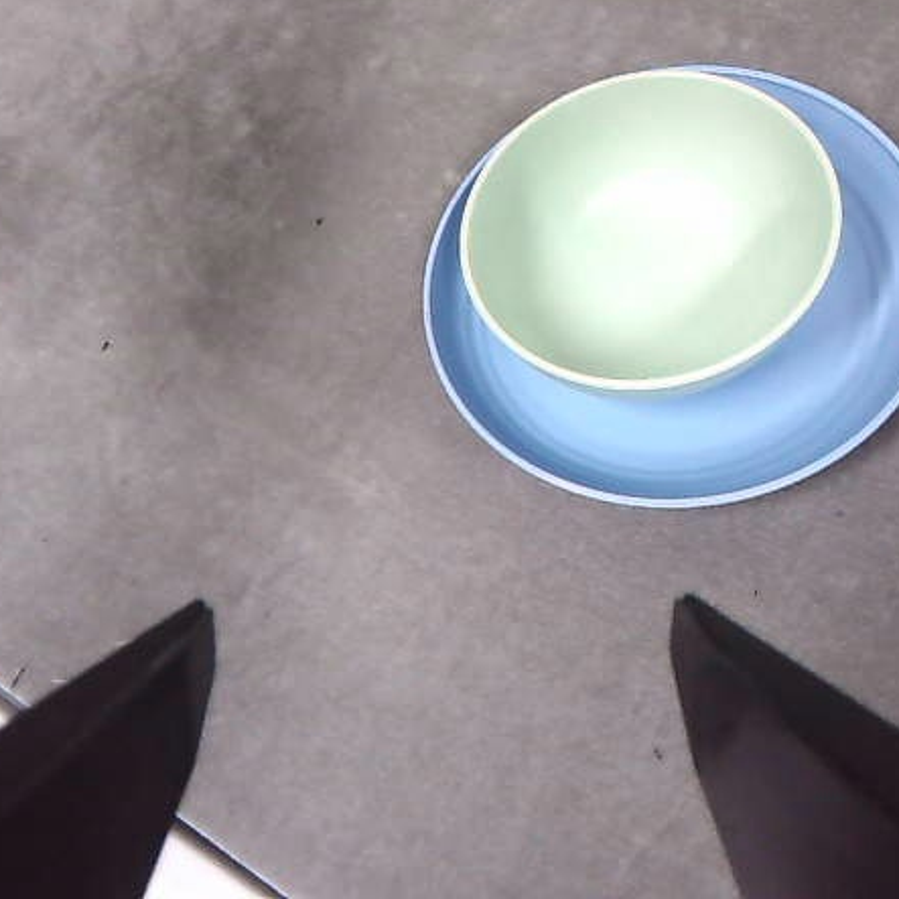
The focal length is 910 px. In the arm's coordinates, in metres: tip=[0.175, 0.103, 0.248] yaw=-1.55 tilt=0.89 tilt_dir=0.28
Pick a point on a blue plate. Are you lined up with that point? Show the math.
Blue plate: pixel (759, 431)
Where the gripper would land if lowered vertically: (633, 786)
Gap right in the picture ≈ 0.060 m
Gap up in the picture ≈ 0.127 m
Picture right, in the arm's axes = (cos(yaw), sin(yaw)) = (cos(-1.55), sin(-1.55)) = (0.021, -1.000)
Picture up, in the arm's axes = (-sin(yaw), cos(yaw)) = (1.000, 0.021)
Move = gap right × picture right + gap up × picture up = 0.060 × (0.021, -1.000) + 0.127 × (1.000, 0.021) = (0.128, -0.057) m
Goal = tip + move = (0.175, 0.103) + (0.128, -0.057) = (0.303, 0.046) m
Length of the move = √(0.128² + (-0.057)²) = 0.140 m
Lined up (within 0.02 m)? 0.140 ≥ 0.02, so no
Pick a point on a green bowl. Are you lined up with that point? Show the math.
Green bowl: pixel (652, 224)
Where the gripper would land if lowered vertically: (633, 786)
Gap right in the picture ≈ 0.029 m
Gap up in the picture ≈ 0.227 m
Picture right, in the arm's axes = (cos(yaw), sin(yaw)) = (cos(-1.55), sin(-1.55)) = (0.021, -1.000)
Picture up, in the arm's axes = (-sin(yaw), cos(yaw)) = (1.000, 0.021)
Move = gap right × picture right + gap up × picture up = 0.029 × (0.021, -1.000) + 0.227 × (1.000, 0.021) = (0.228, -0.024) m
Goal = tip + move = (0.175, 0.103) + (0.228, -0.024) = (0.403, 0.079) m
Length of the move = √(0.228² + (-0.024)²) = 0.229 m
Lined up (within 0.02 m)? 0.229 ≥ 0.02, so no
